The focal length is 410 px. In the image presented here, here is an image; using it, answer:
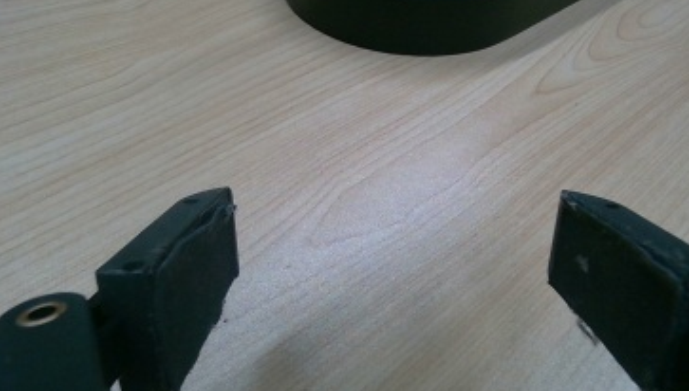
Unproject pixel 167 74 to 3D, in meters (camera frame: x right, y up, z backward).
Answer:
(-0.081, 0.055, -0.190)

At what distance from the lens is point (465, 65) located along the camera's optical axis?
0.653 ft

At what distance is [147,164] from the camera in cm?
15.9

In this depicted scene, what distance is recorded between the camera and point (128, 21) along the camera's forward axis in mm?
215

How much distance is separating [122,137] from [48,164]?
1.07 inches

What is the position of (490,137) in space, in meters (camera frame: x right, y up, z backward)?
(0.061, 0.024, -0.171)

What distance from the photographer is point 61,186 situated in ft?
0.497

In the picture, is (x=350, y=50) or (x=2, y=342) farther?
(x=350, y=50)

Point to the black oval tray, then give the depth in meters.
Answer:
(446, 8), 0.185 meters

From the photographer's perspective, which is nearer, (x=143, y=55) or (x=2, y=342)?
(x=2, y=342)

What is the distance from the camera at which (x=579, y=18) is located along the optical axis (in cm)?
22.6

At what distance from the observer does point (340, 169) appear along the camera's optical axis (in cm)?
15.9

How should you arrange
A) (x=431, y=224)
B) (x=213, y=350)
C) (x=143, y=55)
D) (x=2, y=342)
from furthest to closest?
(x=143, y=55), (x=431, y=224), (x=213, y=350), (x=2, y=342)

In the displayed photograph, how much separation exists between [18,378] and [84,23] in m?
0.218

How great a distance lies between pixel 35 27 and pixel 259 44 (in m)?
0.115

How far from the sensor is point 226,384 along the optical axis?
0.114 m

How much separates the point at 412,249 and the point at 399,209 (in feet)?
0.054

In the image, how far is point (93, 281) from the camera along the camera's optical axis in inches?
5.13
